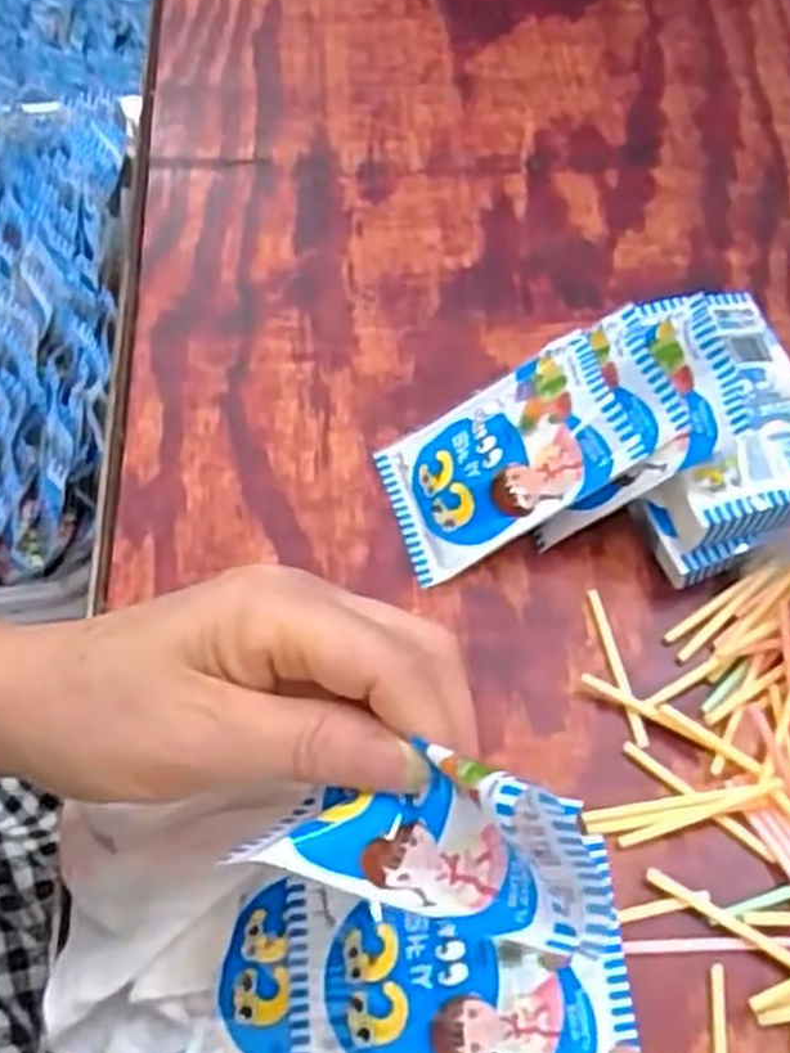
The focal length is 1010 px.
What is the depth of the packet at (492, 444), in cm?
40.6
